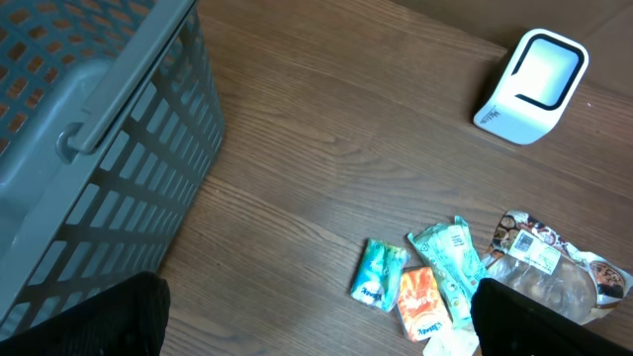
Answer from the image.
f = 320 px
Q: Which way and how far, on each of its three axes, should the hand travel to reach the grey slatted basket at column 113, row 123? (in mm) Return JSON. Positive means left and up and forward.
A: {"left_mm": 103, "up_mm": 27, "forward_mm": 87}
Q: The white barcode scanner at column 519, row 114 is on the left or the right of the end effector? Return JSON.
A: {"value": "right"}
Q: if the hand moves 700 mm straight ahead, does it still fall short of the white barcode scanner
Return JSON.
A: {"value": false}
Q: Sideways distance, fingertips to the orange packet? (in mm) Return JSON. Use signs: + is left.
A: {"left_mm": -124}
Q: Which one, up or down in the camera frame, makes the tool point straight at the orange packet? Return JSON.
A: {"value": "down"}
Q: How far is the orange packet in front of your fingers, counting only the gripper's forward direction? (in mm) Return JSON.
A: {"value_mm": 199}
